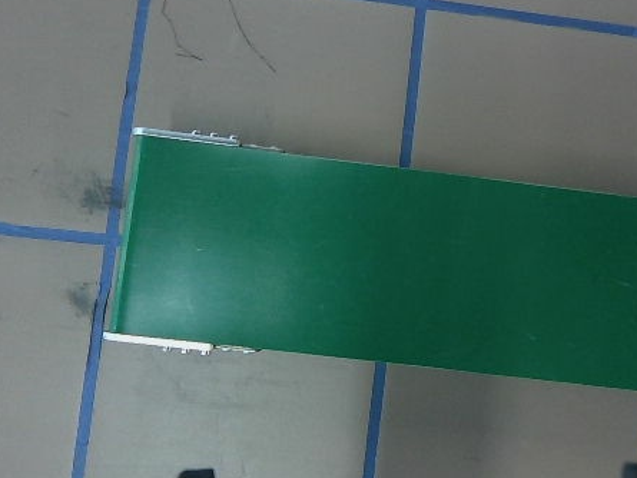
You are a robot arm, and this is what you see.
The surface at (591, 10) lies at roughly five hundred eighty-two millimetres from the camera.
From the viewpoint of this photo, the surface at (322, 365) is five hundred sixty-eight millimetres away.
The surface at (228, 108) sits five hundred eighty-three millimetres from the camera.
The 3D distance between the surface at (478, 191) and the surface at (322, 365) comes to one hundred ninety-nine millimetres.
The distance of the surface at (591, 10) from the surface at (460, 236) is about two hundred sixty millimetres.
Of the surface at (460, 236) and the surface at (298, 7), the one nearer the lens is the surface at (460, 236).
